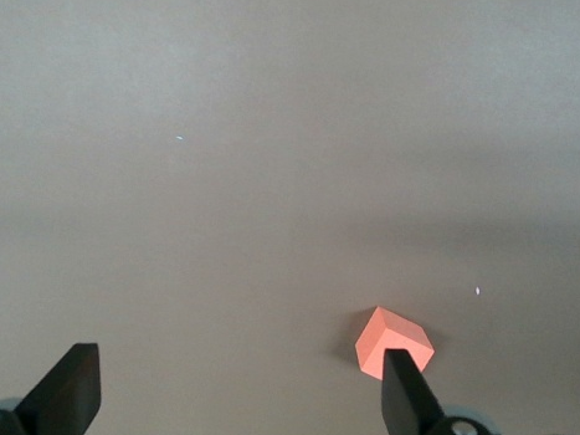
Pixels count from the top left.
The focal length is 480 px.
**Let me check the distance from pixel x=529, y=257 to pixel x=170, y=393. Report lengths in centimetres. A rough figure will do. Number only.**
48

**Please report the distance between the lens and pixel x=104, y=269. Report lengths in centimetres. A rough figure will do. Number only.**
60

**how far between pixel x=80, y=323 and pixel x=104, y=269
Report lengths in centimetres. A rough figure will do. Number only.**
8

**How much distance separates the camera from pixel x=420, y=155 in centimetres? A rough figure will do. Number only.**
56

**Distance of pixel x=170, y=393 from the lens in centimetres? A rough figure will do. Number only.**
64

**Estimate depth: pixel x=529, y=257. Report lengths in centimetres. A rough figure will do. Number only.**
59

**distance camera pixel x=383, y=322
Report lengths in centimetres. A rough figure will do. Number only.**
57

